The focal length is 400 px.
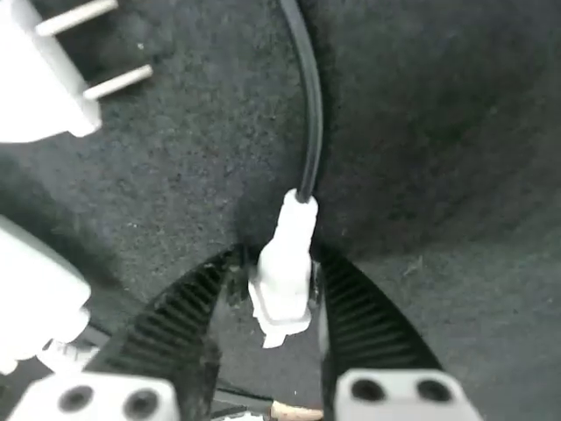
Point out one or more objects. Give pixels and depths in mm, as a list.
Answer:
- white two-prong plug [285,268]: 114 mm

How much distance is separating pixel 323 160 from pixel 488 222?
50 mm

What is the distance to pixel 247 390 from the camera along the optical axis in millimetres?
204

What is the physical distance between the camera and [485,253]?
118 millimetres

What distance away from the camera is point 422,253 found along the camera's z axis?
4.68 inches

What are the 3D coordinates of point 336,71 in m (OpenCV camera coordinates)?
(0.012, -0.026, 0.079)

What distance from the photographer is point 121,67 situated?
0.080 m

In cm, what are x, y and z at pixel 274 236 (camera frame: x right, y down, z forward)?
(0.0, 0.9, 11.4)

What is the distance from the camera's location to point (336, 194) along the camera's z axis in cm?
10.3

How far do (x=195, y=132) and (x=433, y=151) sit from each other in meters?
0.055

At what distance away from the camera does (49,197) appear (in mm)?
108

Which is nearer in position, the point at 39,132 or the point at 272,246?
the point at 39,132

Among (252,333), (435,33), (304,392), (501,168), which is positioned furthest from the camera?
(304,392)

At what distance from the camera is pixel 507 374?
177 mm

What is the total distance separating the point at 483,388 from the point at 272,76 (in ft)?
0.608

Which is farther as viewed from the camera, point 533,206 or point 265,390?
point 265,390

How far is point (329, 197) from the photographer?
10.4 cm
